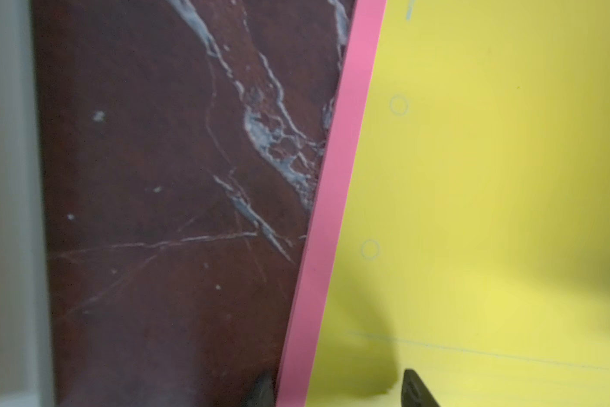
Q1. What's the straight-line gap from fingertip to the yellow notebook cover at 481,287 (centimetres)? Answer in JSON.
A1. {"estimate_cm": 6.4}

